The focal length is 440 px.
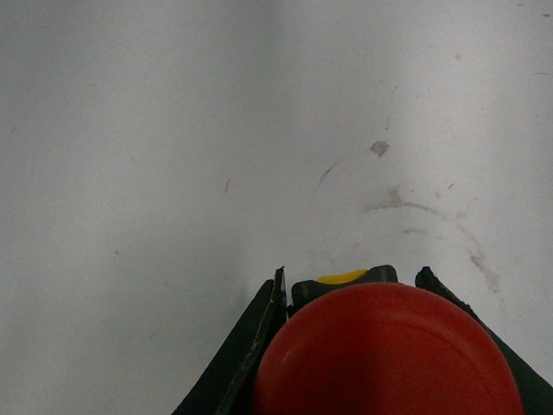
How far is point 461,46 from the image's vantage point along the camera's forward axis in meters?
0.139

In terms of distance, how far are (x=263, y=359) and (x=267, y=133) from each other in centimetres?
8.4

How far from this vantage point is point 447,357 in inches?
2.45

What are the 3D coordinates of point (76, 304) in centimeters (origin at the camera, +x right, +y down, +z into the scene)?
(-5.7, 2.8, 13.2)

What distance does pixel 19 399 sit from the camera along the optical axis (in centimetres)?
12.7

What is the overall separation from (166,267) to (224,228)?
0.020m

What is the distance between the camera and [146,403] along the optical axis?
0.123 meters

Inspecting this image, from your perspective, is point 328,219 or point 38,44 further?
point 38,44

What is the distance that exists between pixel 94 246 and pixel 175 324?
34 mm

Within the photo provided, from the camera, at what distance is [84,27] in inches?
6.02

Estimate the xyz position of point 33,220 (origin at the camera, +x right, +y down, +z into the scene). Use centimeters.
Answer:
(-7.3, 0.4, 13.9)

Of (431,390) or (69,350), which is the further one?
(69,350)

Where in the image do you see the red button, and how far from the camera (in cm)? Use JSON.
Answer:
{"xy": [388, 367], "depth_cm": 6.2}

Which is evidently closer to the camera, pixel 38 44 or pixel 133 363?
pixel 133 363

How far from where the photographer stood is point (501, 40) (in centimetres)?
13.8

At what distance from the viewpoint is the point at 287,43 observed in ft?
0.476

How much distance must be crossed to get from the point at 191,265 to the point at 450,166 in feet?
0.271

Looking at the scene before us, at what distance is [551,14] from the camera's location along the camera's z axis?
139mm
